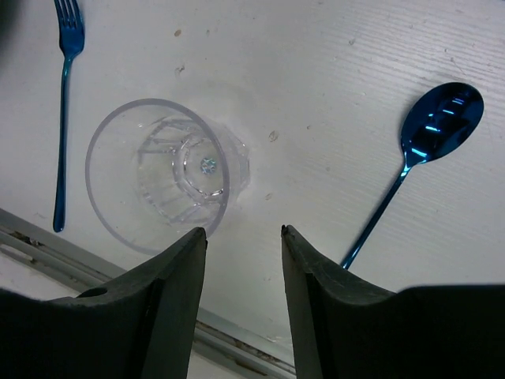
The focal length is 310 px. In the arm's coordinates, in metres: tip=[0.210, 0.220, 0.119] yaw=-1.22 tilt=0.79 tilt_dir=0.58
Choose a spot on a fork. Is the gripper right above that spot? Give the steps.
Fork: pixel (65, 13)
Where the gripper would land: (275, 203)
Gap right in the image ~ -0.166 m
Gap up in the image ~ 0.154 m
Image right, in the arm's axes = (cos(yaw), sin(yaw)) = (cos(-1.22), sin(-1.22)) = (0.344, -0.939)
Image up, in the arm's axes = (-sin(yaw), cos(yaw)) = (0.939, 0.344)
Move = gap right * image right + gap up * image up = -0.166 * (0.344, -0.939) + 0.154 * (0.939, 0.344) = (0.088, 0.209) m
Target = tip + move = (0.210, 0.220) + (0.088, 0.209) = (0.298, 0.429) m
Length of the move = sqrt(0.088**2 + 0.209**2) = 0.227 m
Lined up (within 0.02 m)? 0.227 >= 0.02, so no
